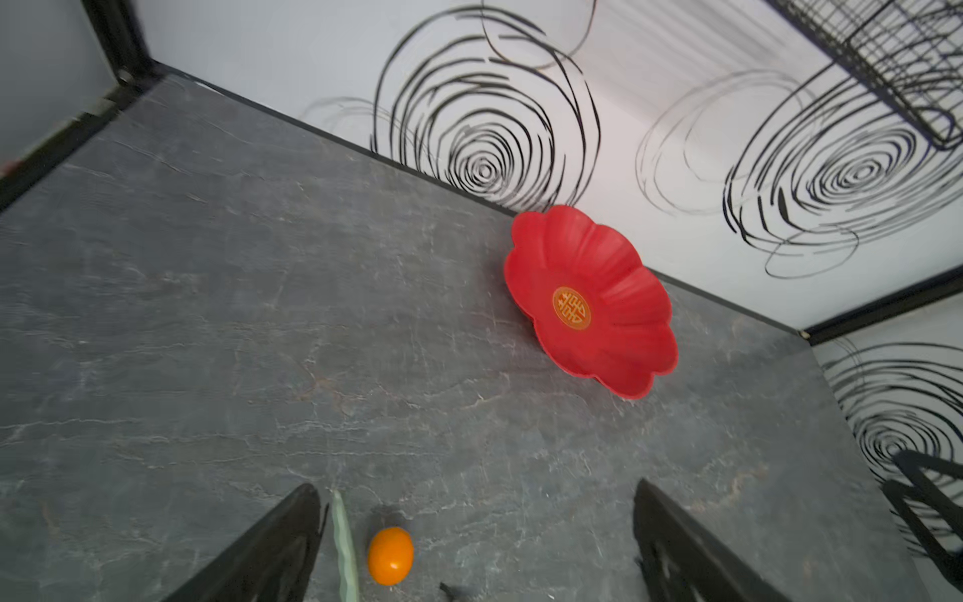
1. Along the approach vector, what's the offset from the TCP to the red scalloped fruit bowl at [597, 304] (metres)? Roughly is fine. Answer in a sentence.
Along the gripper's pointing direction, the red scalloped fruit bowl at [597, 304] lies ahead of the fingertips by 0.37m.
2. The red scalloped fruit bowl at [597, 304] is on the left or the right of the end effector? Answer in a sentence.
With respect to the fingers, the red scalloped fruit bowl at [597, 304] is located on the right.
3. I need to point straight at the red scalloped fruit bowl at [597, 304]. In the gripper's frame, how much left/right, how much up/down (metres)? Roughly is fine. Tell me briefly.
Shift 0.17m right and 0.13m down.
